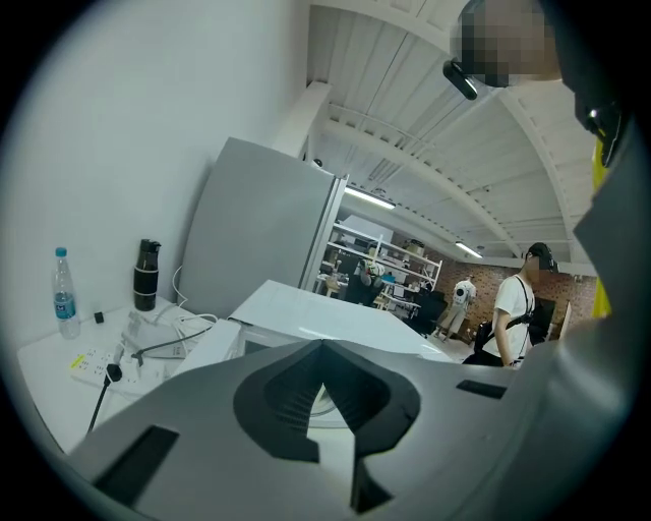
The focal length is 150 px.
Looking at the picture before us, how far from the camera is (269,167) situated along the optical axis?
1.775ft

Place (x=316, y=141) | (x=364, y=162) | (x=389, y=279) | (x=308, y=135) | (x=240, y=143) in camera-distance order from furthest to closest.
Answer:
(x=389, y=279) > (x=364, y=162) > (x=316, y=141) > (x=308, y=135) > (x=240, y=143)

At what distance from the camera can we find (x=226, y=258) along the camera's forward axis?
535mm

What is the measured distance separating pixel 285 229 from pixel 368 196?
8.542 ft

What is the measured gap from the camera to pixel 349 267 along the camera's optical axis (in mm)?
2849

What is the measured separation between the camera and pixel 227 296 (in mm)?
546

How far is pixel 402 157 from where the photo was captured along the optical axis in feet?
5.964

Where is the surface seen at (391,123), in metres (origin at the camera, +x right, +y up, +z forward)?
(0.803, 1.687, 1.428)

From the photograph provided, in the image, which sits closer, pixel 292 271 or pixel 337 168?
pixel 292 271

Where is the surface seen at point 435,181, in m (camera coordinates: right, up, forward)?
(1.681, 1.209, 1.897)

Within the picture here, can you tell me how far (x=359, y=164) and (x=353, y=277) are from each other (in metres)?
2.067

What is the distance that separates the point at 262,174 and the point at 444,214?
3.862 meters

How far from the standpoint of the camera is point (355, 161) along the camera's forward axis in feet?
8.093

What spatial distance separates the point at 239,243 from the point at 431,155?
2.522 metres

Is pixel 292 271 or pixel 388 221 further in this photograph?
pixel 388 221

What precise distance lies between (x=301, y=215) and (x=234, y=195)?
277mm

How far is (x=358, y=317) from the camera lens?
0.380 metres

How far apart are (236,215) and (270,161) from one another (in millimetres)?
257

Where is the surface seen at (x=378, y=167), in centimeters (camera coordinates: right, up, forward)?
(94.2, 165.6, 239.7)

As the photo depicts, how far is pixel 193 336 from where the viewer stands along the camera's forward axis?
363 mm

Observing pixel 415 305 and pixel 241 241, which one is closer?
pixel 241 241

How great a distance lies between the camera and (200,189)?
54.4cm

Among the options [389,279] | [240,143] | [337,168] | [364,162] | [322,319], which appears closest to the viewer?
[322,319]
